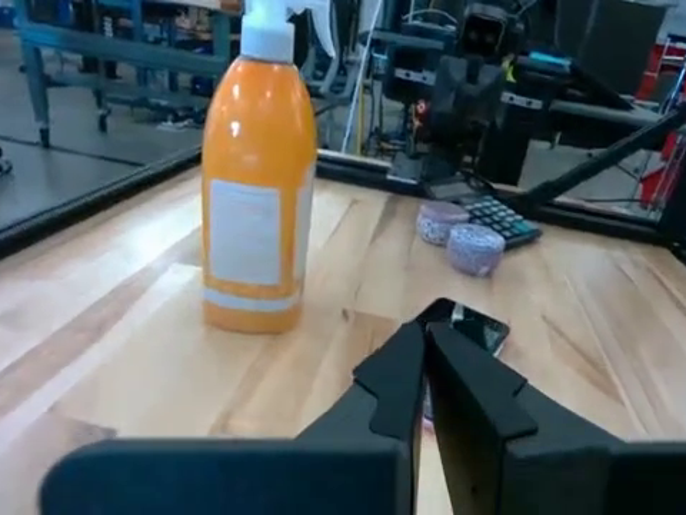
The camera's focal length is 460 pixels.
### Estimate the distance that separates pixel (295, 219) and pixel (5, 418). Use centimetres.
20.9

### camera to pixel (92, 176) distance pls
Use centimetres.
323.0

### Pixel (483, 246) farther than pixel (295, 219) by? Use centimetres.
14.2

### I need to know: is pixel (452, 92) nearer the camera than pixel (285, 198) is? Yes or no?
no

### Give the 3D distance separating pixel (92, 176) and pixel (483, 246). Use centimetres.
333.1

### How far back from the lens is pixel (203, 312)? Use centimetres.
39.3

